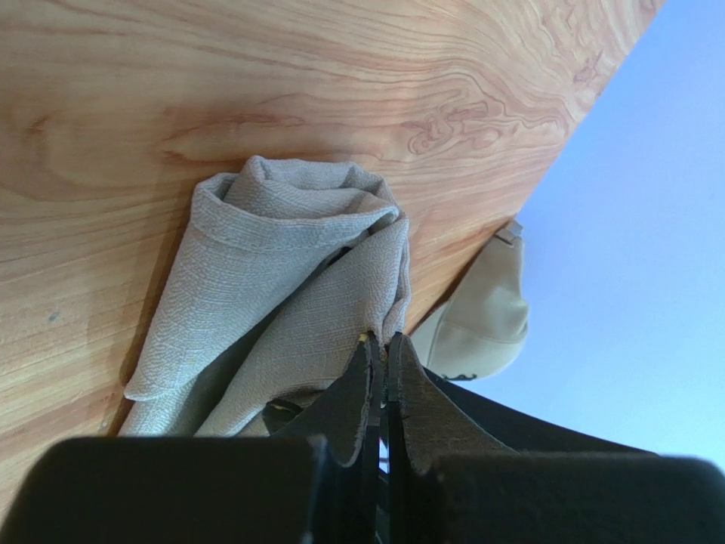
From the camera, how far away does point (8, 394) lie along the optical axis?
0.408 feet

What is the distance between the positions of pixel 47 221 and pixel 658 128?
0.62m

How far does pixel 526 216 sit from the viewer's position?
2.076ft

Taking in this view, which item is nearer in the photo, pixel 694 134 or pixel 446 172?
pixel 446 172

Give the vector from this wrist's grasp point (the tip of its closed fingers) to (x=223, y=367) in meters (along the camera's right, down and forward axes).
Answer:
(-0.054, 0.012, 0.021)

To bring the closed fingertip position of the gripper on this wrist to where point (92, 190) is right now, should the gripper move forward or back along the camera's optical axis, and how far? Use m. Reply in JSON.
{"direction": "back", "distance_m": 0.043}

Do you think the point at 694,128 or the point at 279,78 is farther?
the point at 694,128

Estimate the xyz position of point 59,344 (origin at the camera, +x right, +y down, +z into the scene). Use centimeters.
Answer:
(-7.7, 1.8, 12.8)

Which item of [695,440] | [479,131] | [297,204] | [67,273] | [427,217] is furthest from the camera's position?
[695,440]

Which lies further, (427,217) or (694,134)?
(694,134)

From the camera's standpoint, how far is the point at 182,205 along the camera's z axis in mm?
130

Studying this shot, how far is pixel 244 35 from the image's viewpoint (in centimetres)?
11.0

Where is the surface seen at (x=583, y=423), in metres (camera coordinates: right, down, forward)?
(0.316, 0.216, 0.680)

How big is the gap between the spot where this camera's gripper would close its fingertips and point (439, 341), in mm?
418

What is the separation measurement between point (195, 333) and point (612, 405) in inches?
26.16

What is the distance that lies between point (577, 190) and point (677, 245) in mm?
135

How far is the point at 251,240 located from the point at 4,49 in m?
0.07

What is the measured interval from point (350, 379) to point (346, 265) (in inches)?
2.46

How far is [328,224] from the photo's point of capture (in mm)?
144

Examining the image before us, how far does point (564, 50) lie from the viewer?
0.31 meters

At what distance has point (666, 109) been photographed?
53.5 centimetres

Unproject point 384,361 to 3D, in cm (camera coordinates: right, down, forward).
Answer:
(0.5, 2.1, 11.5)

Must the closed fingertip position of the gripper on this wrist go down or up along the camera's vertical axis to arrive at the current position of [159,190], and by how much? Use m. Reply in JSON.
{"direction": "up", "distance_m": 0.040}

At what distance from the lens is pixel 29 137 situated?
8.9 centimetres

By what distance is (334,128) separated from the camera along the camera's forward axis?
164 millimetres

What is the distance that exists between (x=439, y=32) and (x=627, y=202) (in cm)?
49.8

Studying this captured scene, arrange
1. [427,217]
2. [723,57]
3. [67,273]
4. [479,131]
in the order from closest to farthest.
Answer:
[67,273] < [479,131] < [427,217] < [723,57]
